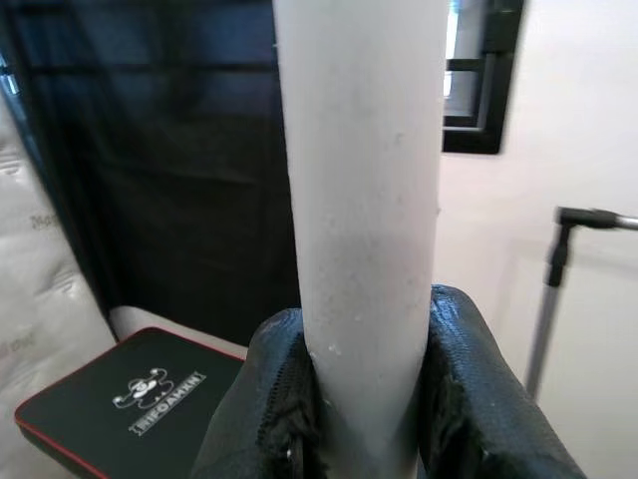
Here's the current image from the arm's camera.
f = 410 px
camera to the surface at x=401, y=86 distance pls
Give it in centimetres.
6
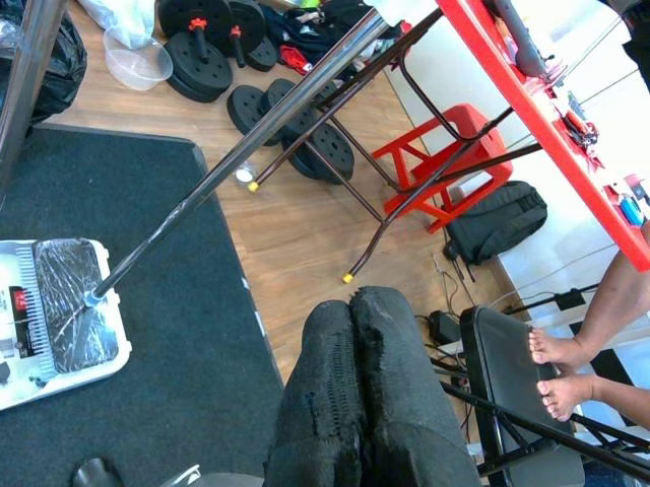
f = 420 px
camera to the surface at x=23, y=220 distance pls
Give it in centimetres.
71
